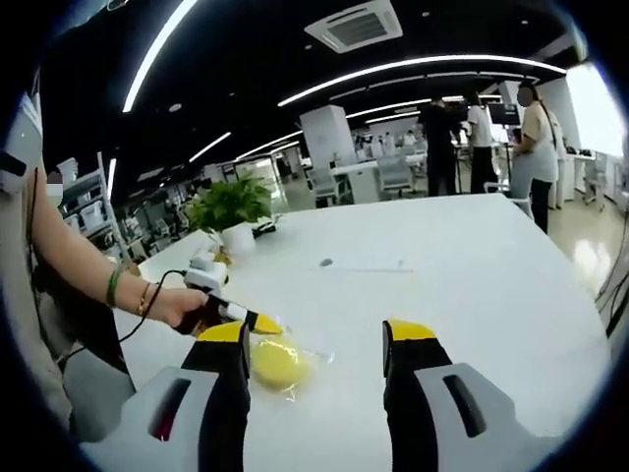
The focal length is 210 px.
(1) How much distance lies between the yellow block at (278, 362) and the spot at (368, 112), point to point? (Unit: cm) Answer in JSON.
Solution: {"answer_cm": 650}
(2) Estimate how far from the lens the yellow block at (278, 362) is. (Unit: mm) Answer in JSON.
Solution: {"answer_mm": 262}
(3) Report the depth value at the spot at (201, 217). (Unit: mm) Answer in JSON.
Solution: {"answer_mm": 768}
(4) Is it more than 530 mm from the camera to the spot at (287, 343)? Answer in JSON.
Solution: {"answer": false}
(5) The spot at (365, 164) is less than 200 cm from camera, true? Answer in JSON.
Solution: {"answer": false}
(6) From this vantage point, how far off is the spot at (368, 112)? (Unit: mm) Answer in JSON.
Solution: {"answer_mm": 5319}
